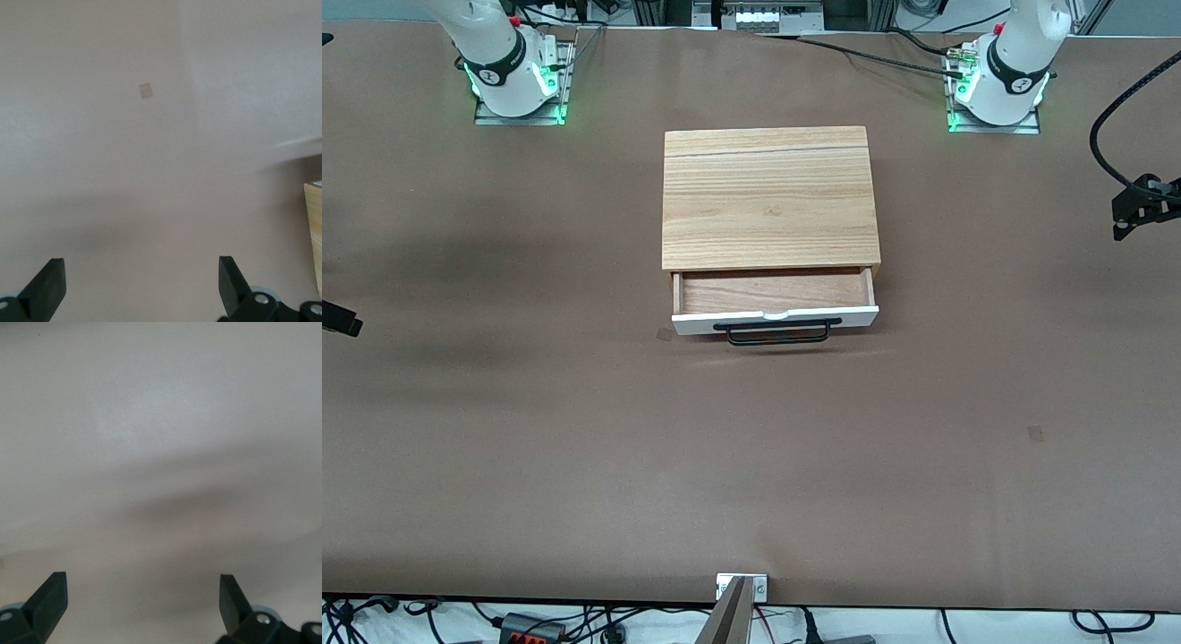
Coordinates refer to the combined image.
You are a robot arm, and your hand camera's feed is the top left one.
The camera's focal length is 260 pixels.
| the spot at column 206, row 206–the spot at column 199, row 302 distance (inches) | 8.7 |
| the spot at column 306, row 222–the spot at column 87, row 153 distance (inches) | 19.3 |
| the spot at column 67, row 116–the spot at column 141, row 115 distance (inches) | 6.3 |
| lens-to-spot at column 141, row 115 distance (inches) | 21.4 |
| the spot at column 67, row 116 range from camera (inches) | 21.7 |
